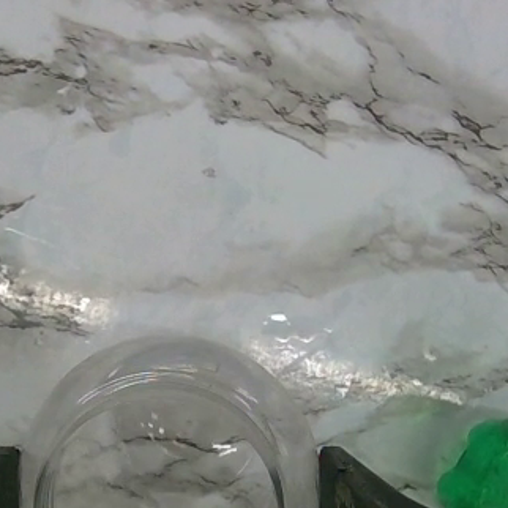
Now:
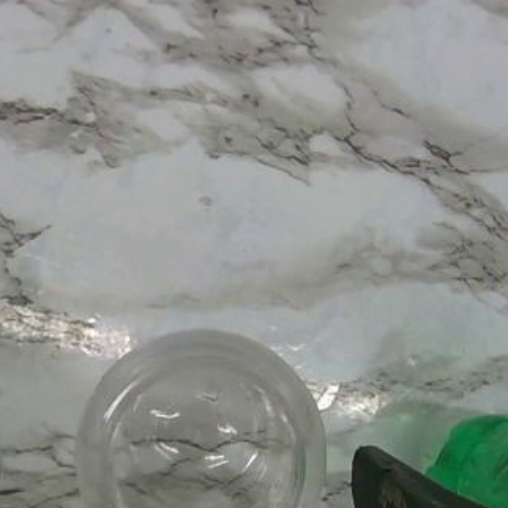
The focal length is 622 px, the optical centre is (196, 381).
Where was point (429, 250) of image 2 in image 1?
[454, 233]
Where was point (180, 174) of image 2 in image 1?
[181, 140]
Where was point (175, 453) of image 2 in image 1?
[168, 453]
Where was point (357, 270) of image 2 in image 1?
[374, 254]
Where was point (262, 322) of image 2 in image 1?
[269, 310]
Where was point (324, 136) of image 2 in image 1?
[343, 102]
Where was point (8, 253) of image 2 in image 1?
out of view
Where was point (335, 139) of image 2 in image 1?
[355, 106]
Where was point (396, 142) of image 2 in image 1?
[423, 112]
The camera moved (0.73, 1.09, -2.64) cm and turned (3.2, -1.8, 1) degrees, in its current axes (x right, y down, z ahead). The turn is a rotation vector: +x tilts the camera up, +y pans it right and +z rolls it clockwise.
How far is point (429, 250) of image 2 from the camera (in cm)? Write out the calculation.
Same point in image 1: (454, 233)
Lens distortion: small
Corrected for the turn = (454, 233) rotated by (-3.2, 1.8, -1) degrees = (472, 263)
Disparity in x = 472 - 429 = 43 px
Pixels from centre = 472 - 196 = 276 px
Depth = (focal length * move right - pixels from centre * move ahead) / disparity = (622 * 0.73 - 276 * (-2.64)) / 43 = (454.06 - (-728.64)) / 43 = 1182.7 / 43 = 27.5 cm
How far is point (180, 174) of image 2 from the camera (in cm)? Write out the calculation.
Same point in image 1: (181, 140)
Lens distortion: small
Corrected for the turn = (181, 140) rotated by (-3.2, 1.8, -1) degrees = (197, 179)
Disparity in x = 197 - 180 = 17 px
Pixels from centre = 197 - 196 = 1 px
Depth = (focal length * move right - pixels from centre * move ahead) / disparity = (622 * 0.73 - 1 * (-2.64)) / 17 = (454.06 - (-2.64)) / 17 = 456.7 / 17 = 26.9 cm
